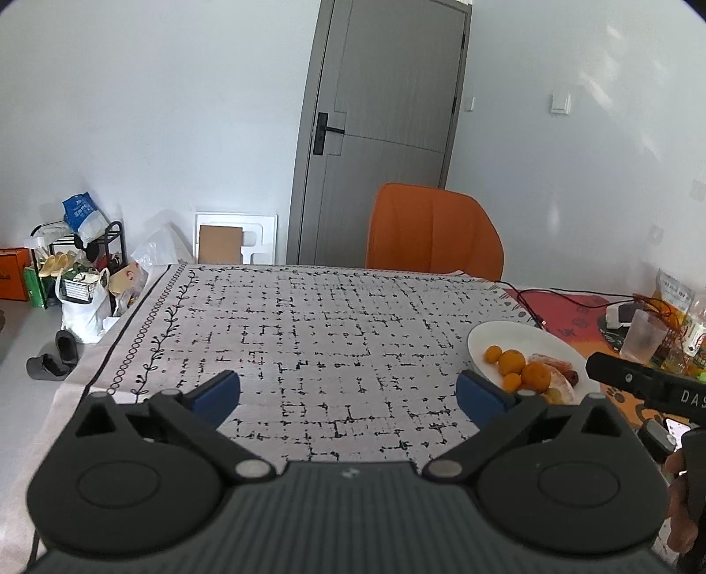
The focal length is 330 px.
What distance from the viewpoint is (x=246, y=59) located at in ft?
4.316

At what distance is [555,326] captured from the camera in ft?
1.875

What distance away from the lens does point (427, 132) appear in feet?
5.527

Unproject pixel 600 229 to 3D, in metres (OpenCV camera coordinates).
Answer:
(0.815, -0.212, 0.826)

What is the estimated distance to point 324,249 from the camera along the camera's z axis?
1.876 m

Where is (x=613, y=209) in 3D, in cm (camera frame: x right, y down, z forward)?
(83.2, -27.2, 76.5)

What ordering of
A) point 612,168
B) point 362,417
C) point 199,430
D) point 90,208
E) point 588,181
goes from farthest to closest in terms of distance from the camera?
point 90,208, point 588,181, point 612,168, point 362,417, point 199,430

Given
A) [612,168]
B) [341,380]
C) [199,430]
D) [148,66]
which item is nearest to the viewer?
[199,430]

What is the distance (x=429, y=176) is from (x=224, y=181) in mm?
1164

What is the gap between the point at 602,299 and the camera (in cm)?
76.2

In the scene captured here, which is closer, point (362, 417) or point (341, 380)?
point (362, 417)

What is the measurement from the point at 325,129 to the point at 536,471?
177.7cm

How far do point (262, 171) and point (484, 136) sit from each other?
117.3cm

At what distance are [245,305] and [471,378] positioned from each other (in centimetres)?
40.5

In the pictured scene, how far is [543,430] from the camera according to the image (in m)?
0.077

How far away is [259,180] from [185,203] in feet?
1.421

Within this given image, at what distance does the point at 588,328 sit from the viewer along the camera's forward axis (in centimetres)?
59.1

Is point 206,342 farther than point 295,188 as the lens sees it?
No

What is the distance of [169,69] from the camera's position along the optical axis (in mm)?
1233

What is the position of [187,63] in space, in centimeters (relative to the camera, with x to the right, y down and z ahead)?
(-85.3, -121.3, 124.7)

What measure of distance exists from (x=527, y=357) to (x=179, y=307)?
0.517 m

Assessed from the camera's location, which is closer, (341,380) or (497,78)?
(341,380)

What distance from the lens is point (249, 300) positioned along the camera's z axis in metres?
0.481
